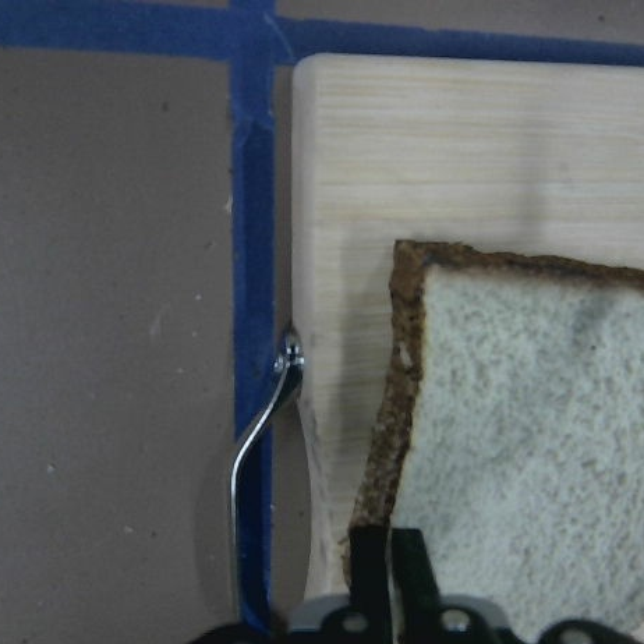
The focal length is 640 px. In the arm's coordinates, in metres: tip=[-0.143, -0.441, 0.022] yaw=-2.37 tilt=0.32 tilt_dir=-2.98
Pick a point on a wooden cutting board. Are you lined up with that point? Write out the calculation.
Wooden cutting board: pixel (614, 166)
Going straight down, the gripper lands at: (356, 513)
Error right in the picture ≈ 0.060 m
Error up in the picture ≈ 0.096 m
Picture right, in the arm's axes = (cos(yaw), sin(yaw)) = (cos(-2.37), sin(-2.37)) = (-0.717, -0.697)
Picture up, in the arm's axes = (-sin(yaw), cos(yaw)) = (0.697, -0.717)
Move = error right · picture right + error up · picture up = 0.060 · (-0.717, -0.697) + 0.096 · (0.697, -0.717) = (0.024, -0.111) m
Goal = tip + move = (-0.143, -0.441) + (0.024, -0.111) = (-0.119, -0.552) m
Length of the move = √(0.024² + (-0.111)²) = 0.114 m
Lined up (within 0.02 m)? 0.114 ≥ 0.02, so no
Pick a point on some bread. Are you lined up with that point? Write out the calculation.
Bread: pixel (568, 397)
Going straight down, the gripper lands at: (356, 513)
Error right in the picture ≈ 0.040 m
Error up in the picture ≈ 0.045 m
Picture right, in the arm's axes = (cos(yaw), sin(yaw)) = (cos(-2.37), sin(-2.37)) = (-0.717, -0.697)
Picture up, in the arm's axes = (-sin(yaw), cos(yaw)) = (0.697, -0.717)
Move = error right · picture right + error up · picture up = 0.040 · (-0.717, -0.697) + 0.045 · (0.697, -0.717) = (0.003, -0.060) m
Goal = tip + move = (-0.143, -0.441) + (0.003, -0.060) = (-0.140, -0.501) m
Length of the move = √(0.003² + (-0.060)²) = 0.060 m
Lined up (within 0.02 m)? 0.060 ≥ 0.02, so no
